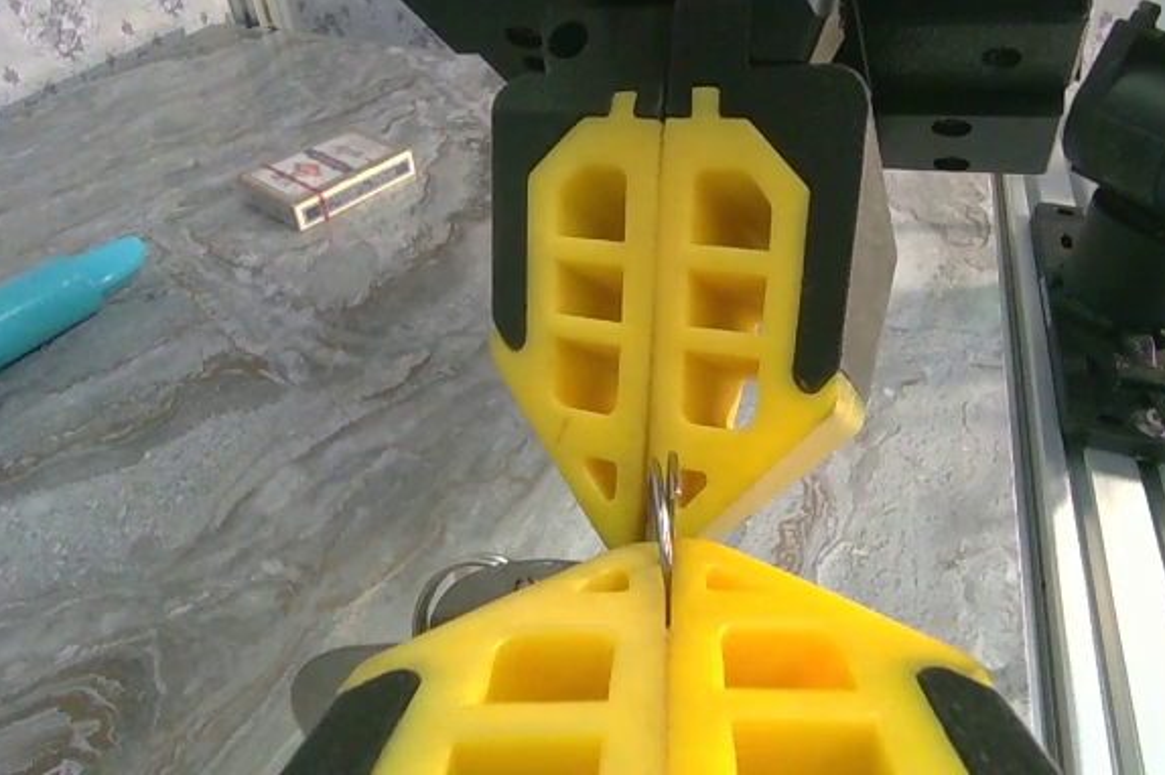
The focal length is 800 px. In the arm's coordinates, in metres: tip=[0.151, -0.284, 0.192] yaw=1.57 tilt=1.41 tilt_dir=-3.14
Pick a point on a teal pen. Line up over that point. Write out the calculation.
Teal pen: at (61, 293)
Spot straight below the gripper: below the picture
Error right in the picture ≈ -0.290 m
Error up in the picture ≈ 0.253 m
Picture right, in the arm's axes = (cos(yaw), sin(yaw)) = (cos(1.57), sin(1.57)) = (0.001, 1.000)
Picture up, in the arm's axes = (-sin(yaw), cos(yaw)) = (-1.000, 0.001)
Move = error right × picture right + error up × picture up = -0.290 × (0.001, 1.000) + 0.253 × (-1.000, 0.001) = (-0.253, -0.290) m
Target = tip + move = (0.151, -0.284) + (-0.253, -0.290) = (-0.102, -0.574) m
Distance to move = √((-0.253)² + (-0.290)²) = 0.385 m
Lined up already (within 0.02 m)? 0.385 ≥ 0.02, so no
